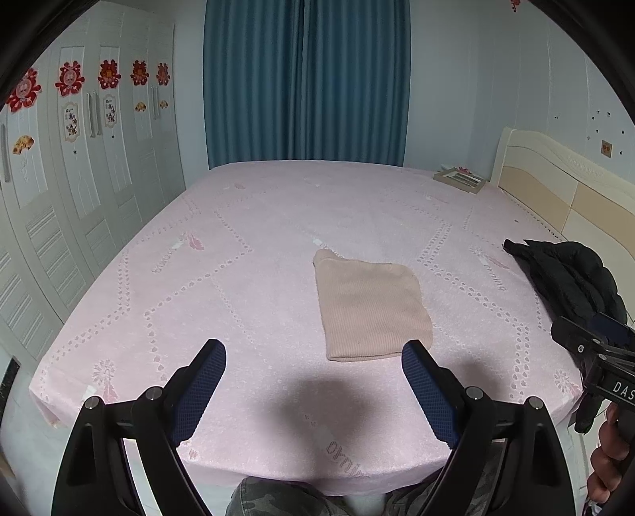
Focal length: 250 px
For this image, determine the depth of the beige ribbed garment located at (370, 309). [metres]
0.428
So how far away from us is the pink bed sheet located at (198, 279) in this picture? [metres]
0.566
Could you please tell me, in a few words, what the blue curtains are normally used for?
Covering a window
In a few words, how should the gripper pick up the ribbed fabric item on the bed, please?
Gently pinch a fold and lift
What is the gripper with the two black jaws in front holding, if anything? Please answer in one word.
Nothing
